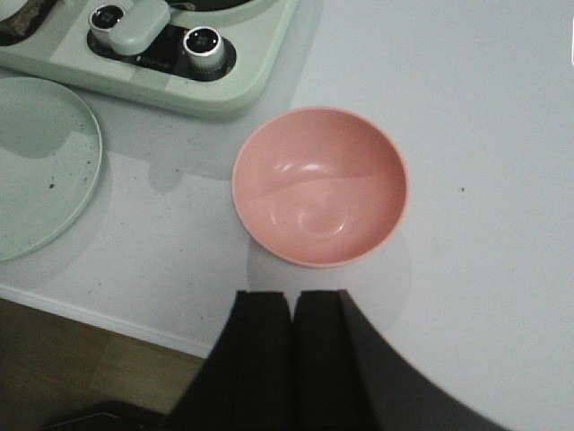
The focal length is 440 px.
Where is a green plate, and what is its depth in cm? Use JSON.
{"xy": [50, 136], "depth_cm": 41.3}
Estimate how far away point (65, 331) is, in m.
1.13
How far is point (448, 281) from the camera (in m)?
0.36
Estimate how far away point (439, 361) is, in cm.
34.1
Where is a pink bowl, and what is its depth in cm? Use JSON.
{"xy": [319, 184], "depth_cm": 39.1}
